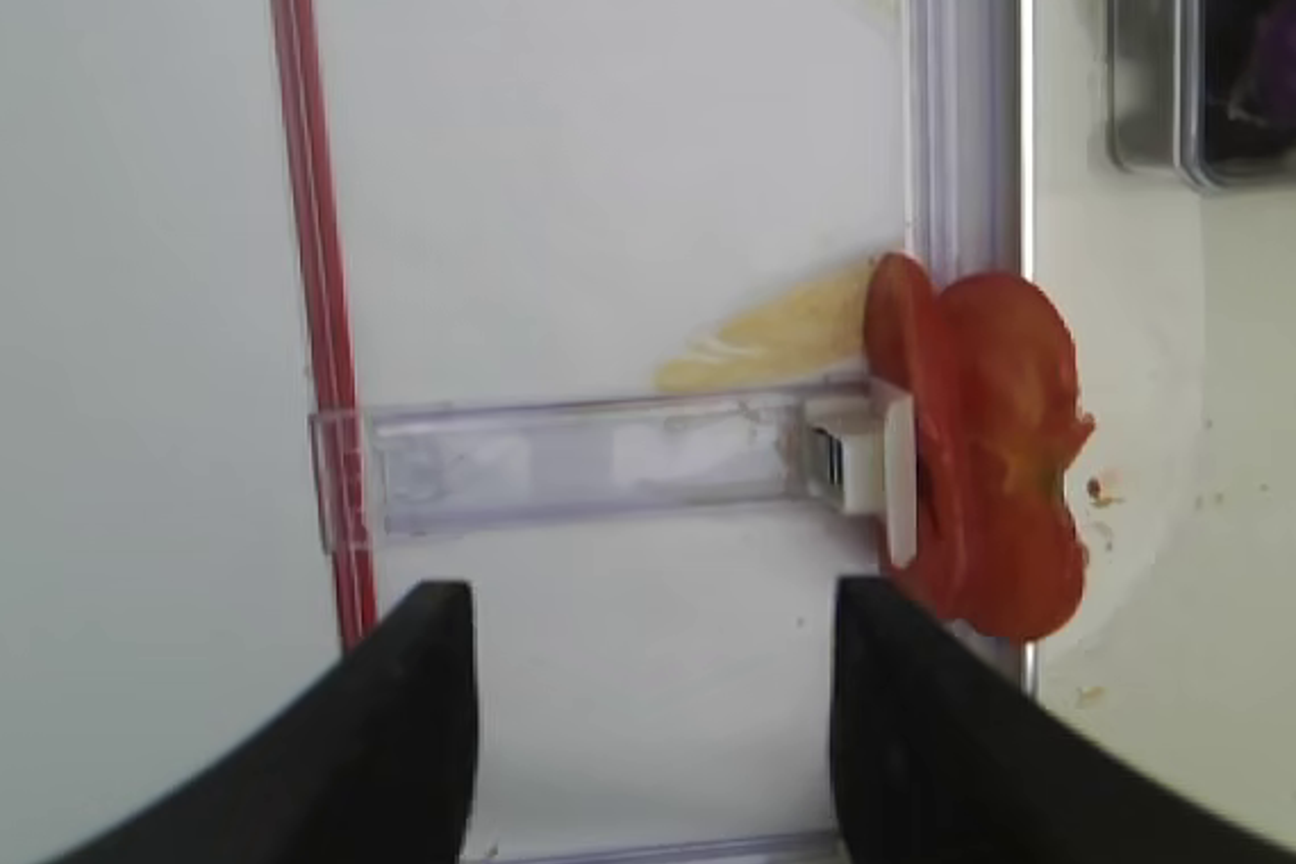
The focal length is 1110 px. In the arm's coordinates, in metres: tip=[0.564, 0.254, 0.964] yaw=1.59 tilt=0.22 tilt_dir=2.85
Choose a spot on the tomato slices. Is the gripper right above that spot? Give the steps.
Tomato slices: at (983, 444)
Where the gripper would land: (599, 390)
Offset right in the picture ≈ 0.092 m
Offset up in the picture ≈ -0.008 m
Picture right, in the arm's axes = (cos(yaw), sin(yaw)) = (cos(1.59), sin(1.59)) = (-0.019, 1.000)
Picture up, in the arm's axes = (-sin(yaw), cos(yaw)) = (-1.000, -0.019)
Move = offset right * picture right + offset up * picture up = 0.092 * (-0.019, 1.000) + (-0.008) * (-1.000, -0.019) = (0.006, 0.092) m
Goal = tip + move = (0.564, 0.254) + (0.006, 0.092) = (0.570, 0.346) m
Length of the move = sqrt(0.006^2 + 0.092^2) = 0.092 m
Lined up (within 0.02 m)? 0.092 >= 0.02, so no
